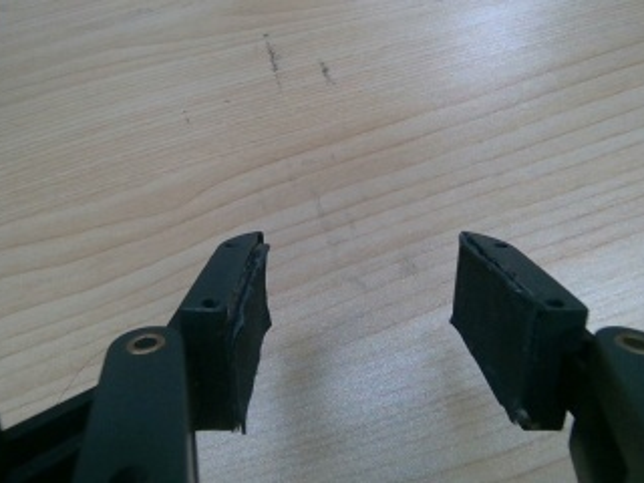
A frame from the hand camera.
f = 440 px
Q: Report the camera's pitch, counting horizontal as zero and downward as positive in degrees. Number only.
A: 59
